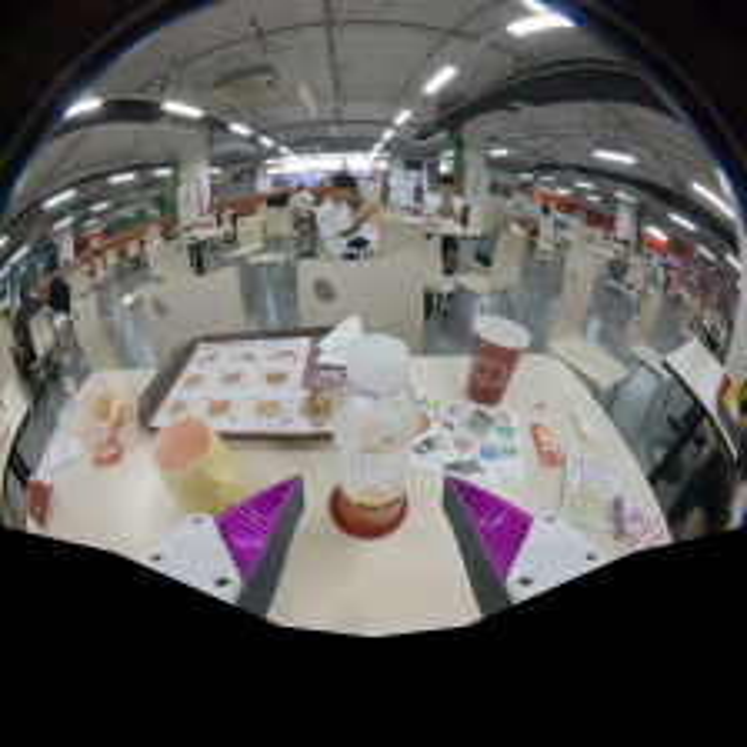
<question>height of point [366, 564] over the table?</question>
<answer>About 0.0 cm.</answer>
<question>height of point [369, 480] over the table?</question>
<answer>About 11.0 cm.</answer>
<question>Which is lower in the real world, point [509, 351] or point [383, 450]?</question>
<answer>Point [509, 351].</answer>
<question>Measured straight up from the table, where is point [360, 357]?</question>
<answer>About 20.6 cm.</answer>
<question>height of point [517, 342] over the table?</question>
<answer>About 11.5 cm.</answer>
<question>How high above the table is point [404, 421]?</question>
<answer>About 16.3 cm.</answer>
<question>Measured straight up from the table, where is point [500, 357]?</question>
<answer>About 9.4 cm.</answer>
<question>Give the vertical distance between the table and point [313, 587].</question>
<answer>About 0.0 cm.</answer>
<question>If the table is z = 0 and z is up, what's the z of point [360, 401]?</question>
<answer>About 17.7 cm.</answer>
